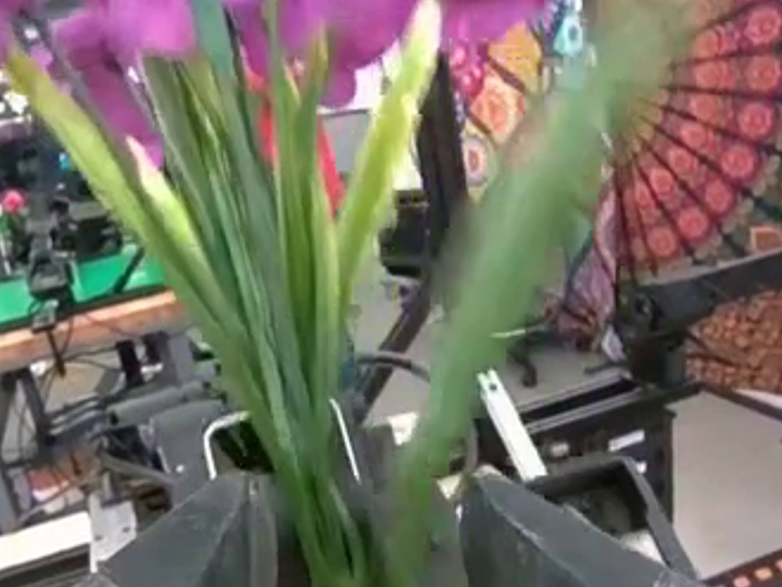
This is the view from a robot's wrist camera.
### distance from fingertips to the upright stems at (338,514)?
28 mm

